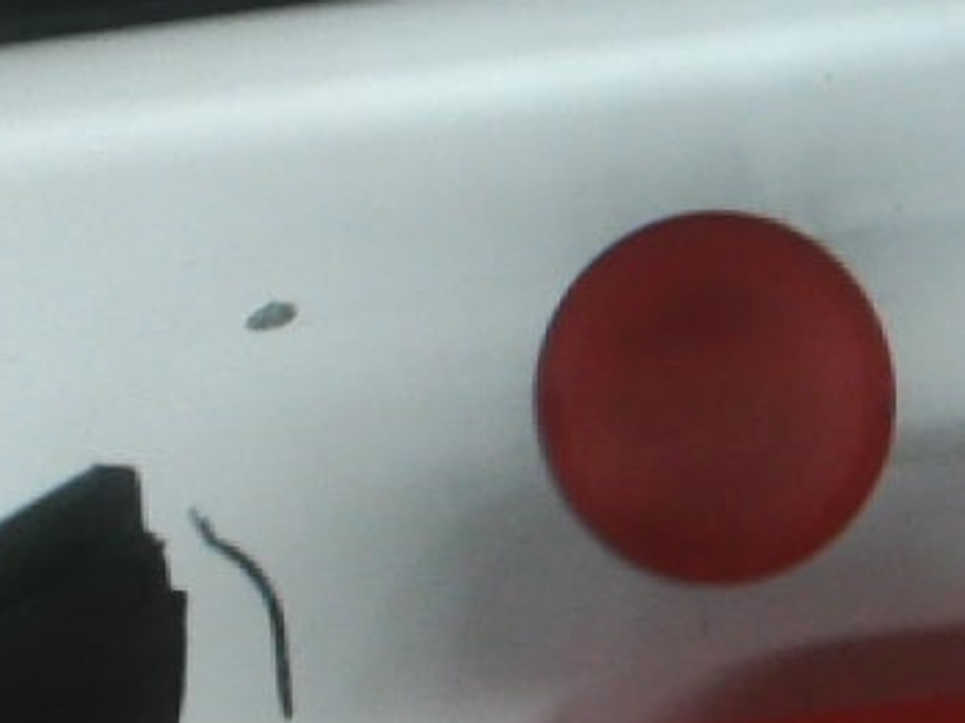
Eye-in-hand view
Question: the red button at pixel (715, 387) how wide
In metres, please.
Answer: 0.038

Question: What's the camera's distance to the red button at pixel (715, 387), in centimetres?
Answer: 14.2

